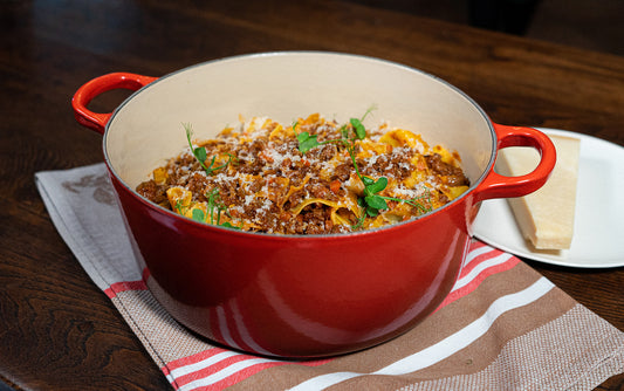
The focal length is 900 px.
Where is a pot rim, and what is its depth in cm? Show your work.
Location: (302, 237)
Edge pixels: (105, 149), (495, 145)
Apparent span = √((495 - 105)² + (149 - 145)²) = 390 px
Real span ≈ 23.8 cm
Depth = focal length × real span / apparent span = 900 × 23.8 / 390 = 54.9 cm
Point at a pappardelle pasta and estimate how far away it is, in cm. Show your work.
Location: (306, 176)
Edge pixels: (137, 187), (465, 176)
Apparent span = √((465 - 137)² + (187 - 176)²) = 328 px
Real span ≈ 24.3 cm
Depth = focal length × real span / apparent span = 900 × 24.3 / 328 = 66.7 cm
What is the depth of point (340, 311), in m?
0.556
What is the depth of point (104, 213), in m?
0.747
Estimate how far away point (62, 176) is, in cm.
77.8
